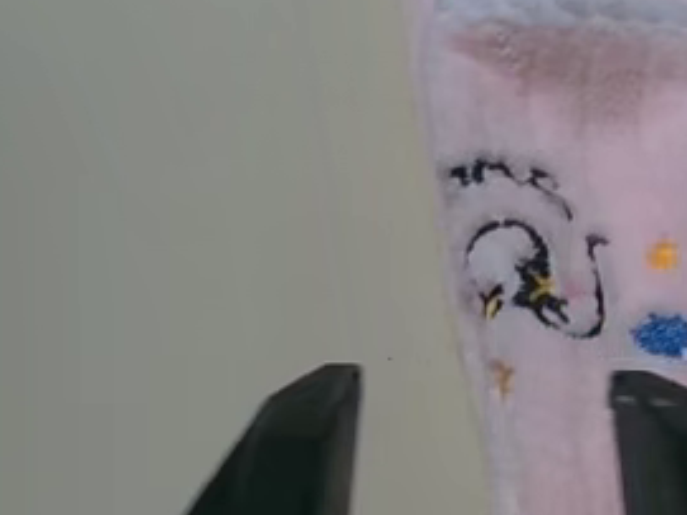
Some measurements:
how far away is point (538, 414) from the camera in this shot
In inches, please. Somewhere near 7.0 in.
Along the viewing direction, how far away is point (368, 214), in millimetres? About 231 mm from the camera.
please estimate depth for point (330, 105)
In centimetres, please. Looks like 25.5 cm.
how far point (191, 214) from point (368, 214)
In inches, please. Looks like 1.6 in.
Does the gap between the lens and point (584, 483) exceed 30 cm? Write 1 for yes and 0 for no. 0
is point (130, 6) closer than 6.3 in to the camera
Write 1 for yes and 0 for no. 0
